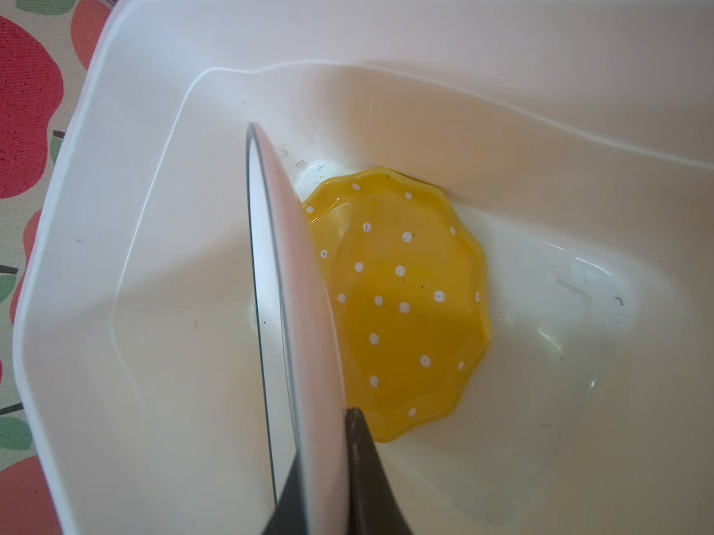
Report the depth value at the point at (674, 320).
[A] 118 mm
[B] 279 mm
[C] 182 mm
=> C
Check whether the distance from the camera to the point at (463, 368) exceeds 140 mm.
[A] Yes
[B] No
=> A
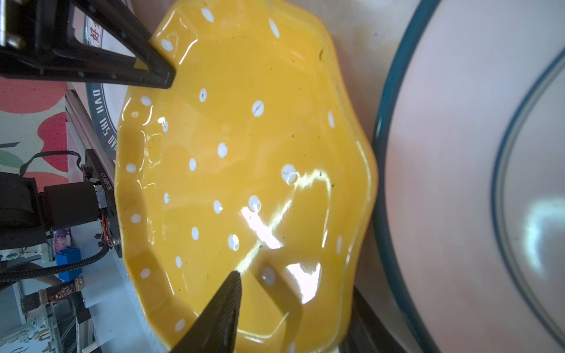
Report the depth value at the point at (418, 143).
[A] 126 mm
[B] 43 mm
[C] 74 mm
=> C
Check whether the distance from the camera to the point at (224, 235) exceeds 200 mm.
[A] Yes
[B] No
=> B
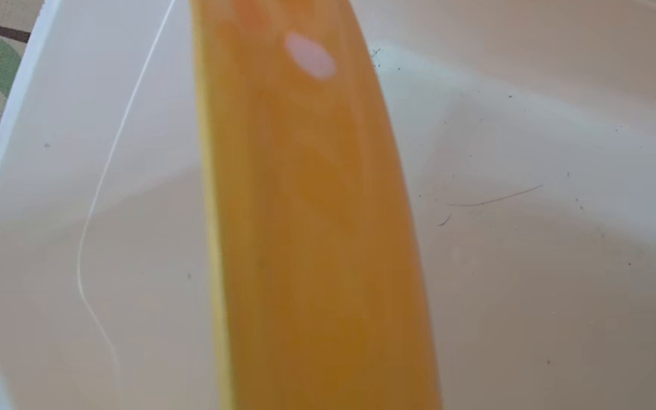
Report the depth value at the point at (41, 165).
[A] 269 mm
[B] 172 mm
[C] 423 mm
=> A
Check whether the distance from the camera to the point at (57, 182) exceeds 100 mm.
[A] Yes
[B] No
=> A
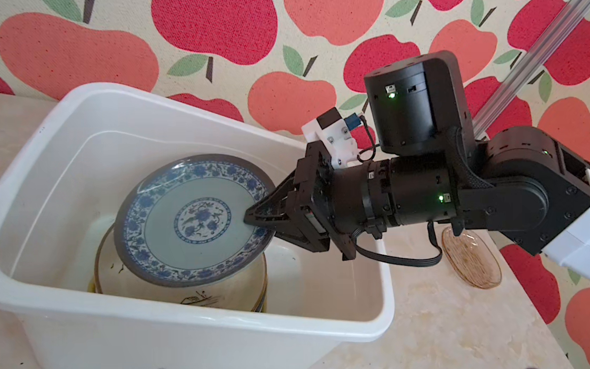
Report the depth value at the point at (38, 76).
[A] 1223 mm
[B] 568 mm
[C] 264 mm
[D] 2631 mm
=> B
Check whether the distance from the camera to the point at (347, 32) exceeds 360 mm.
[A] No
[B] Yes
=> B
